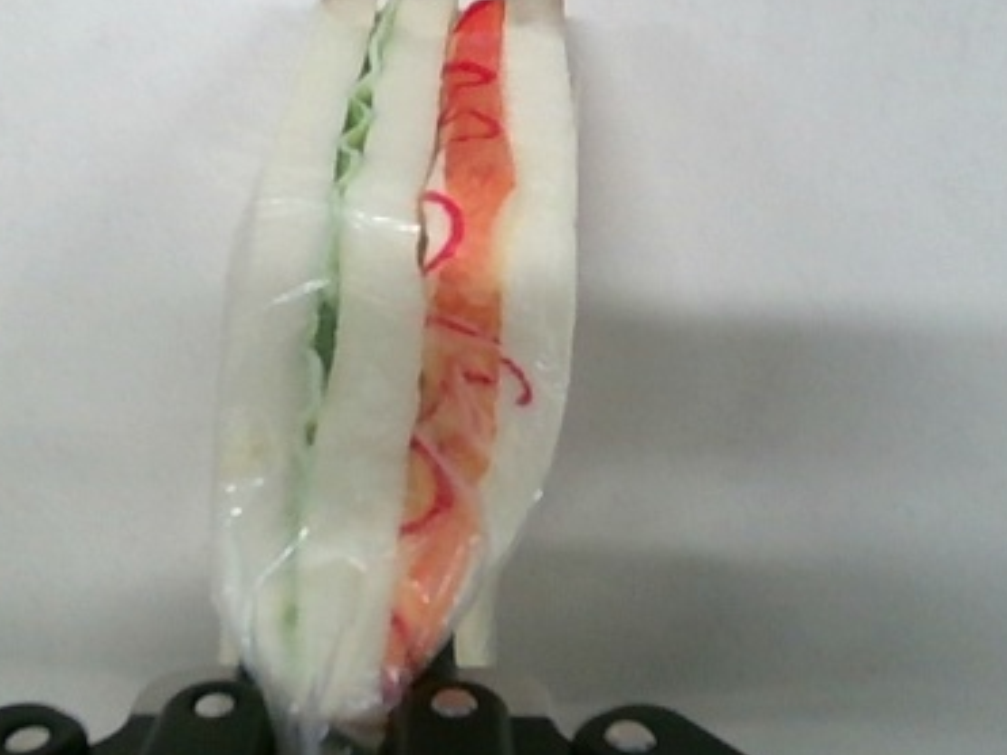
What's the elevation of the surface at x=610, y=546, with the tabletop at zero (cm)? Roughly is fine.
0 cm
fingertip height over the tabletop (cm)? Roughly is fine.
7 cm
